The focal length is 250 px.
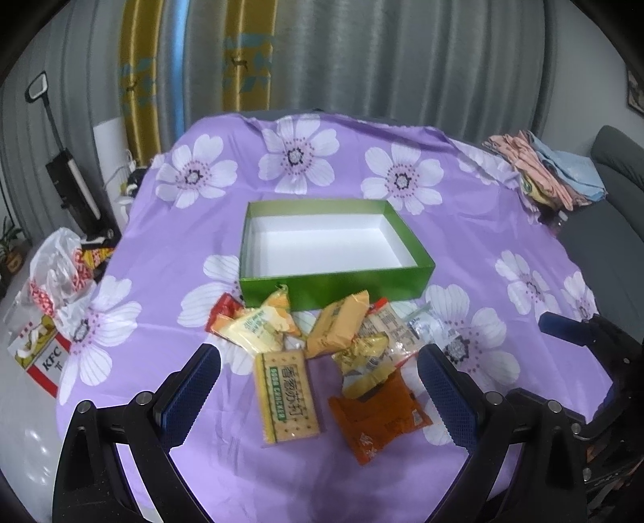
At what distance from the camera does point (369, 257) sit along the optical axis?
0.435 meters

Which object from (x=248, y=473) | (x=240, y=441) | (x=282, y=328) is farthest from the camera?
(x=282, y=328)

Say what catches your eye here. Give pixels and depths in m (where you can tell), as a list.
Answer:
- soda cracker pack (287, 396): 0.228 m
- plastic bag (60, 274)
- KFC box (40, 358)
- empty green box (334, 282): 0.308 m
- table (362, 483): 0.176 m
- orange packet (378, 419): 0.195 m

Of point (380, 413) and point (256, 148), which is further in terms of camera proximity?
point (256, 148)

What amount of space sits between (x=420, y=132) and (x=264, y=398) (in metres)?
0.679

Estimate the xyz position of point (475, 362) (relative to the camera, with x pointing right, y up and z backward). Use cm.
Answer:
(21.8, -12.3, -28.2)

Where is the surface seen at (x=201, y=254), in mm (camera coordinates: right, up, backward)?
(-207, 35, -399)

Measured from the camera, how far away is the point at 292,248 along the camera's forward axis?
43.7 centimetres

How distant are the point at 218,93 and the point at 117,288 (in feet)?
3.058

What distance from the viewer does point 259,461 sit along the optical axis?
18.7 centimetres

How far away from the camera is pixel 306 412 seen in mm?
220

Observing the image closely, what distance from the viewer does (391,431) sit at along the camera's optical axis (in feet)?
0.629

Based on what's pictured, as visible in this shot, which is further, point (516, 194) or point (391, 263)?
point (516, 194)

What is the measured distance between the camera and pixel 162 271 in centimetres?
36.1

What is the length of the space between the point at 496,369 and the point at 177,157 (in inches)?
33.58

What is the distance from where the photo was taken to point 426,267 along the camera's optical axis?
12.61 inches

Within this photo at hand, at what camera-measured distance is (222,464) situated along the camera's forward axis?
177mm

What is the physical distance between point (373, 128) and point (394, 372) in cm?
57.6
